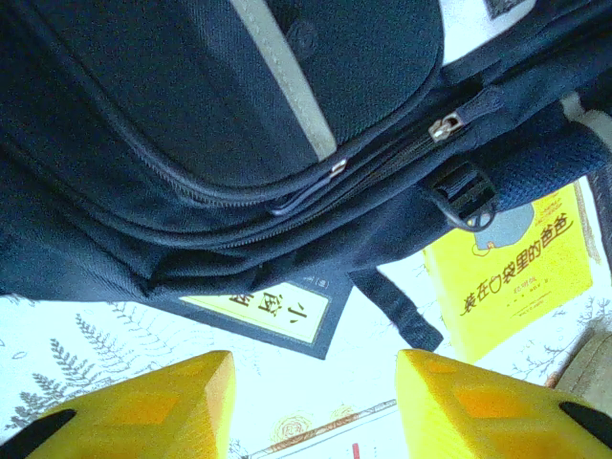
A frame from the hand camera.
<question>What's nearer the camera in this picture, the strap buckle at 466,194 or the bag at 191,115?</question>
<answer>the bag</answer>
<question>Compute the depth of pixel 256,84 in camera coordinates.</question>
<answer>133 mm</answer>
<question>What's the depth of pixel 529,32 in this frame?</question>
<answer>188 mm</answer>
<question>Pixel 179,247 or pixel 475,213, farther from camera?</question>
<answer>pixel 475,213</answer>
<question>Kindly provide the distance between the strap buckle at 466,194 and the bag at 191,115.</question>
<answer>139 mm</answer>
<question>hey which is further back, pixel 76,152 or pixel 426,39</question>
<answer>pixel 426,39</answer>
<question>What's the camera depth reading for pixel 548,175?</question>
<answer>200 mm</answer>
